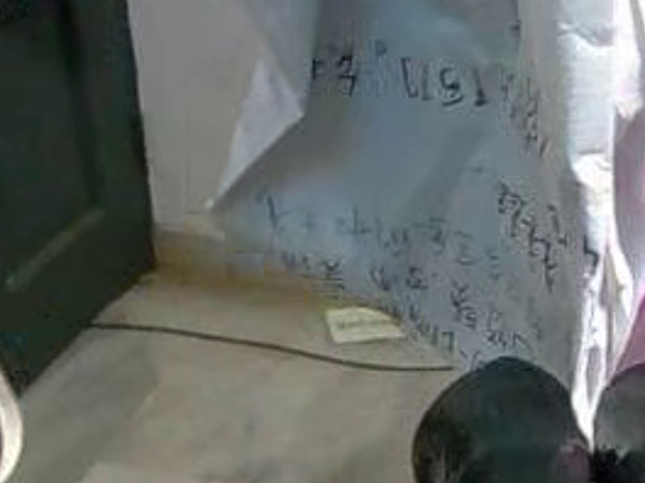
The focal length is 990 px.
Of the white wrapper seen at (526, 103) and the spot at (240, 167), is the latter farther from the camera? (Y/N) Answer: Y
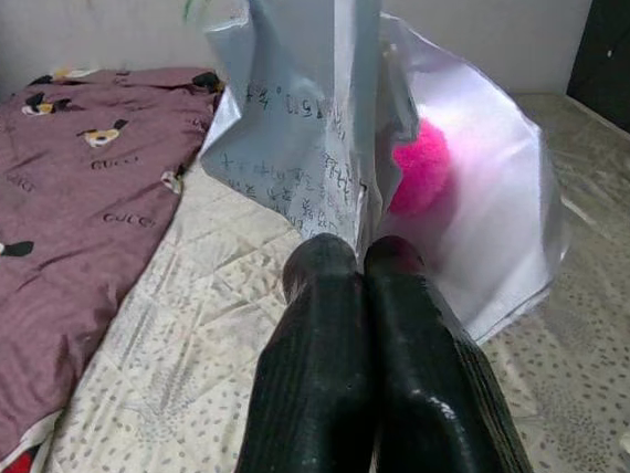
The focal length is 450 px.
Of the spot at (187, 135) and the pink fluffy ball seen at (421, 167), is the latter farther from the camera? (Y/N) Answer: N
